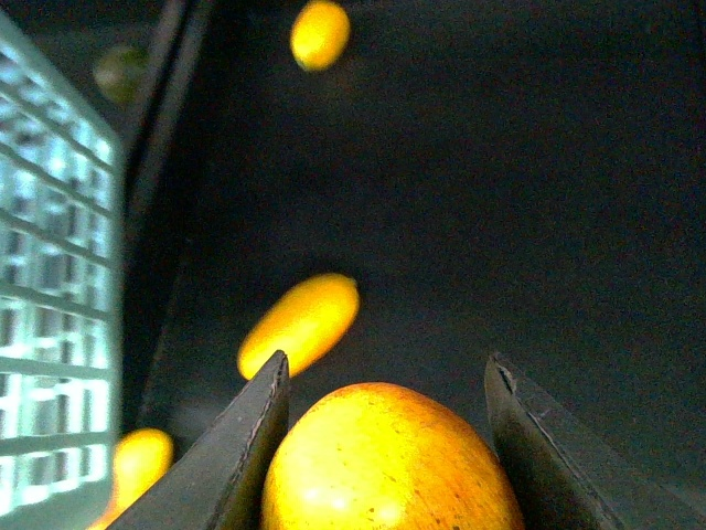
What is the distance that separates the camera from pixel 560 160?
1.442 ft

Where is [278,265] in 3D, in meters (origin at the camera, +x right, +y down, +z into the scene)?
(-0.079, -0.005, 0.468)

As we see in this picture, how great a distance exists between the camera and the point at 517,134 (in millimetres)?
465

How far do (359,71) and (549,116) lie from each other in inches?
9.32

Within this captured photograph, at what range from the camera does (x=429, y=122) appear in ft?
1.638

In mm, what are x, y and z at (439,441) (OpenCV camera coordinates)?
(14, 28, 71)

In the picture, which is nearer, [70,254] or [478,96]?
[70,254]

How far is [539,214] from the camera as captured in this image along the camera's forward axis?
0.423 metres

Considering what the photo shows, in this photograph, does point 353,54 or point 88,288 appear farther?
point 353,54

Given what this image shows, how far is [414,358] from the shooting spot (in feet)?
1.286

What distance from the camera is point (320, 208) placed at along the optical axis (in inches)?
19.18

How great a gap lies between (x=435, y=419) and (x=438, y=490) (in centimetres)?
1.3

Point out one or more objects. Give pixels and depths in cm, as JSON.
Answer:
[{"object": "lemon", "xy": [393, 465], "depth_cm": 6.6}]

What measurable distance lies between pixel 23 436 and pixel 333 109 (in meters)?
0.453

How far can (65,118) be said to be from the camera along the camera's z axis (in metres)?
0.278

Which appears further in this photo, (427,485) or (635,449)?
(635,449)

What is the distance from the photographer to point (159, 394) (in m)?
0.438

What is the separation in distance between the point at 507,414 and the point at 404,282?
0.341 metres
